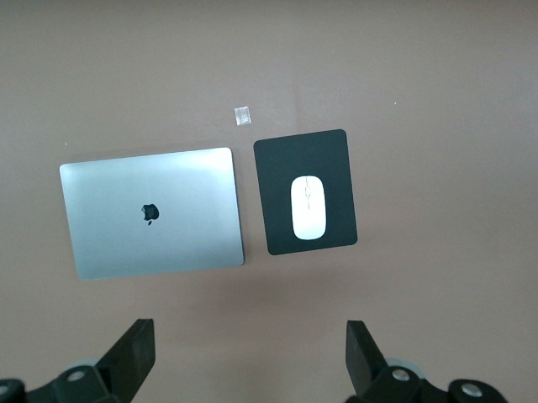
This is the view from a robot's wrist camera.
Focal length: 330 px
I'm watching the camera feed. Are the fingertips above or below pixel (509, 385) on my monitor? above
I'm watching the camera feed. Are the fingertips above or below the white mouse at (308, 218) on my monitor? below
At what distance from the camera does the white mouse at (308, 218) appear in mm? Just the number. 580
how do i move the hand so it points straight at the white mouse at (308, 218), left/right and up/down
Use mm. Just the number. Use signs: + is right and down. 76, -1
